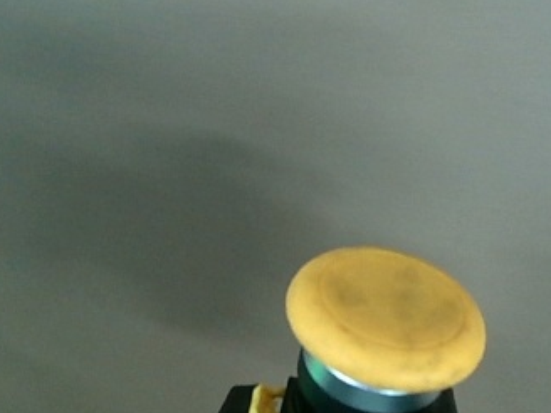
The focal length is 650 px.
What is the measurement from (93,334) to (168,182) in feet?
0.265

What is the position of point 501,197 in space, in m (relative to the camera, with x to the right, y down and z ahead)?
(0.085, -0.003, 0.235)

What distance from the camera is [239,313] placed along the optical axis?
27.9cm

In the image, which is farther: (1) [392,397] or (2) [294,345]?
(2) [294,345]

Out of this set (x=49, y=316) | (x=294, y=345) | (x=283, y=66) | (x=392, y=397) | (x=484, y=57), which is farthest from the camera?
(x=49, y=316)

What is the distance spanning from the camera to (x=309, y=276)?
137 millimetres

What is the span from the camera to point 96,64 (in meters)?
0.263

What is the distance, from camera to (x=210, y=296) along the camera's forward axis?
281 millimetres

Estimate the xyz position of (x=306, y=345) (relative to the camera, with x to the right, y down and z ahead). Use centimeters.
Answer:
(0.6, 2.7, 12.8)

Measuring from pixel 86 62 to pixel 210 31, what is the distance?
0.170 feet

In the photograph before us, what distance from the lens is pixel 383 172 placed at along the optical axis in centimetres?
24.6

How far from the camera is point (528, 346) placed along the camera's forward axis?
0.815 feet

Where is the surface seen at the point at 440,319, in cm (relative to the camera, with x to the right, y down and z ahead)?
(3.4, 2.3, 13.0)

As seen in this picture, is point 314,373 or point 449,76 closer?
point 314,373

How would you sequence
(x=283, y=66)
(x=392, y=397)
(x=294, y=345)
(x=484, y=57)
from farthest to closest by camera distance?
(x=294, y=345)
(x=283, y=66)
(x=484, y=57)
(x=392, y=397)

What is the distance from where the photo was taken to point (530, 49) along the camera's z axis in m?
0.218

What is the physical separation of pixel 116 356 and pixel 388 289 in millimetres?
195

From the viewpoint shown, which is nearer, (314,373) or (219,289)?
(314,373)

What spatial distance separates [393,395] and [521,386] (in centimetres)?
15.6

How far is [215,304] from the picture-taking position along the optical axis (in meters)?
0.281

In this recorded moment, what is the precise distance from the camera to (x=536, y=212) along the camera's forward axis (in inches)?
9.18

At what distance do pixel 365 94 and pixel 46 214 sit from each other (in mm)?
143

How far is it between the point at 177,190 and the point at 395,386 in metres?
0.168
